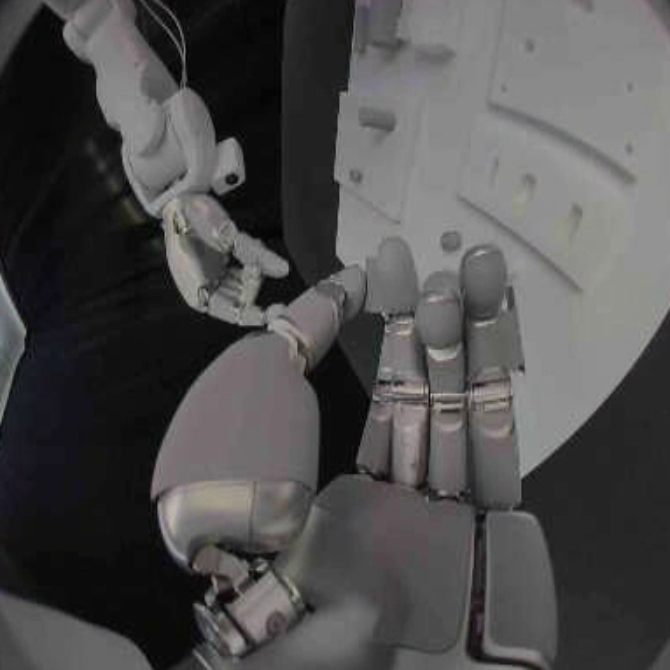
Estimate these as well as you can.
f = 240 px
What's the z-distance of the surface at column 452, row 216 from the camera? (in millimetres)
175 mm

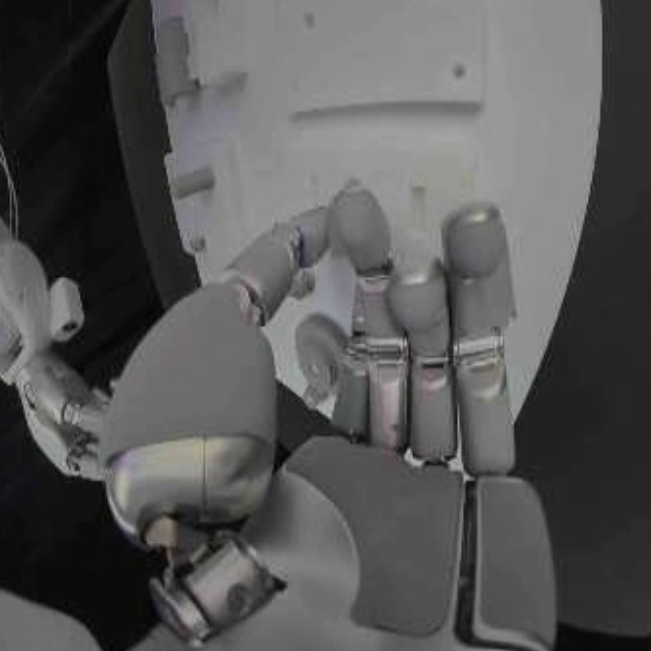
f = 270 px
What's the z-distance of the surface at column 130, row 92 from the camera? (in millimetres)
284 mm

